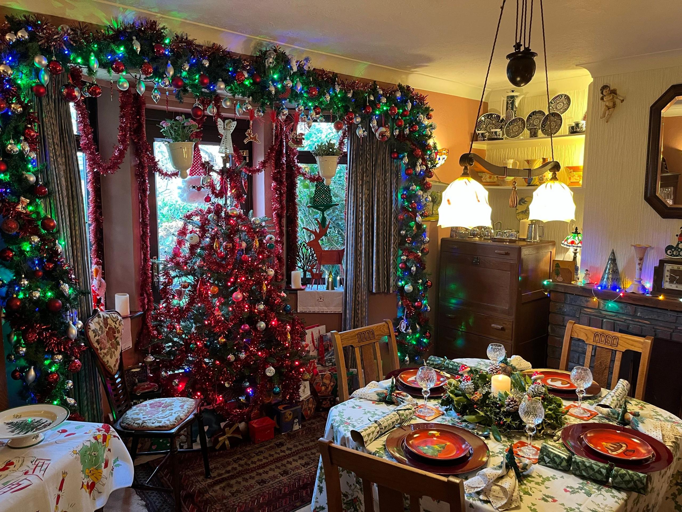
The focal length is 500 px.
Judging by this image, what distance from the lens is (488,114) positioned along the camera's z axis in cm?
481

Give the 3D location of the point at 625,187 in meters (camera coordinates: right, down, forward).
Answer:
(2.21, -0.53, 3.85)

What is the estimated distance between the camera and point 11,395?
2639 millimetres

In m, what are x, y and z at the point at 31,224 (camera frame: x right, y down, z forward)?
(-1.54, -0.16, 2.47)

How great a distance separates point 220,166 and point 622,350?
10.0 feet

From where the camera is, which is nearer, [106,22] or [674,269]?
[106,22]

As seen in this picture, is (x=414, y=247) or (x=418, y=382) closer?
(x=418, y=382)

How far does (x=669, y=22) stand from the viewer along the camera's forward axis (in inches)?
115

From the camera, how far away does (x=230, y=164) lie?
3.93 meters

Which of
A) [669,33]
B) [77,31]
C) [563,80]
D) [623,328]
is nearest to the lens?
[77,31]

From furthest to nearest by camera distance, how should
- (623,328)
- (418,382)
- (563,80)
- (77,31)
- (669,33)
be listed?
1. (563,80)
2. (623,328)
3. (669,33)
4. (77,31)
5. (418,382)

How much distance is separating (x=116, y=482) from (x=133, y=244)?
5.48 feet

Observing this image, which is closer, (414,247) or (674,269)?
(674,269)

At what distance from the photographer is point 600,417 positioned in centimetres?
214

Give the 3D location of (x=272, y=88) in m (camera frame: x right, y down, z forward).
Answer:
(-0.47, -1.14, 3.38)

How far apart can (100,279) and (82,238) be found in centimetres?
45

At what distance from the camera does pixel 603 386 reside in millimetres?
2689

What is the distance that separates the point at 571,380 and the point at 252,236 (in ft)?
7.00

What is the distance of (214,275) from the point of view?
10.8 ft

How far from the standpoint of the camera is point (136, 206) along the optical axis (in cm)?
345

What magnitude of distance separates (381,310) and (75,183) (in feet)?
8.54

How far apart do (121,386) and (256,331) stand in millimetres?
909

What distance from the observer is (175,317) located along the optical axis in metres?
3.32
